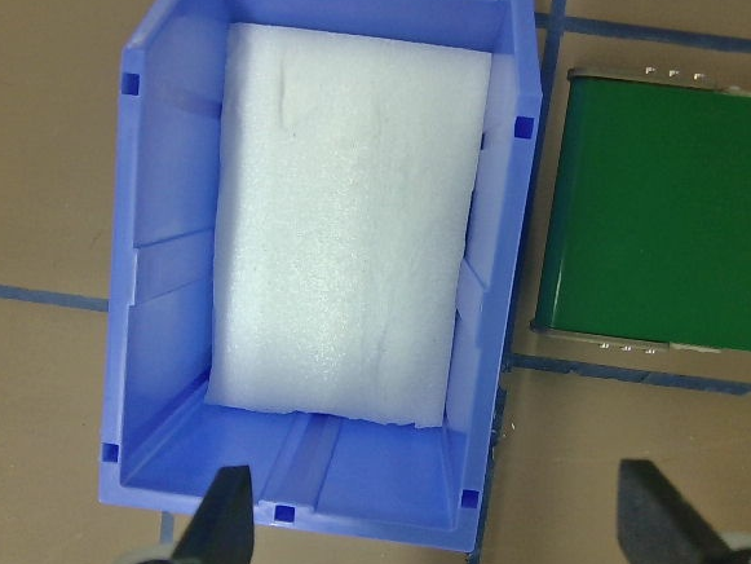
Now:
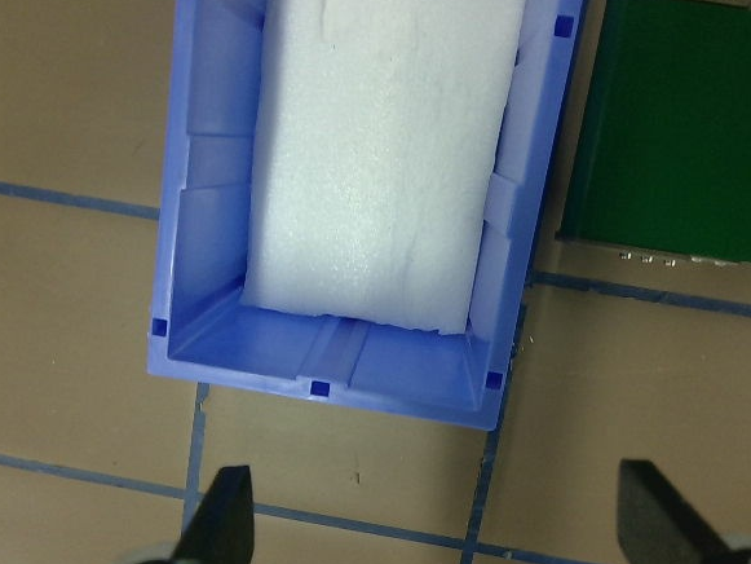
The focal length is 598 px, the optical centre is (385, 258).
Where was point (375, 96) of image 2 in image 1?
[338, 184]
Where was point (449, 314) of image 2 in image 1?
[424, 407]
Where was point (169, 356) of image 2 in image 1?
[123, 482]
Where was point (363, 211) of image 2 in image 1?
[331, 302]
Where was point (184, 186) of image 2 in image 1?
[132, 302]
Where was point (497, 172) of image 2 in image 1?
[467, 261]
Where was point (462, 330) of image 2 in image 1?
[439, 423]
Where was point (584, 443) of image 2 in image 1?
[574, 531]
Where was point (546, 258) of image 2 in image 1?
[523, 343]
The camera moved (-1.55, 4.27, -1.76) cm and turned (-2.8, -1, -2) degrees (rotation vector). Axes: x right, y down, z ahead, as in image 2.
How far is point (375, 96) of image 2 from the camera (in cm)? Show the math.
Same point in image 1: (338, 184)
Lens distortion: small
Without the rotation = (338, 184) rotated by (2.8, 1, 2) degrees = (351, 153)
Parallax in y = 153 - 96 = 57 px
Pixels from centre = 153 - 258 = -105 px
Depth = (focal length * move down - pixels from centre * move ahead) / parallax = (598 * 4.27 - (-105) * (-1.76)) / 57 = (2553.46 - 184.8) / 57 = 2368.66 / 57 = 41.6 cm
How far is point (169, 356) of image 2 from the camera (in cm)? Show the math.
Same point in image 1: (123, 482)
Lens distortion: small
Without the rotation = (123, 482) rotated by (2.8, 1, 2) degrees = (133, 439)
Parallax in y = 439 - 356 = 83 px
Pixels from centre = 439 - 258 = 181 px
Depth = (focal length * move down - pixels from centre * move ahead) / parallax = (598 * 4.27 - 181 * (-1.76)) / 83 = (2553.46 - (-318.56)) / 83 = 2872.02 / 83 = 34.6 cm
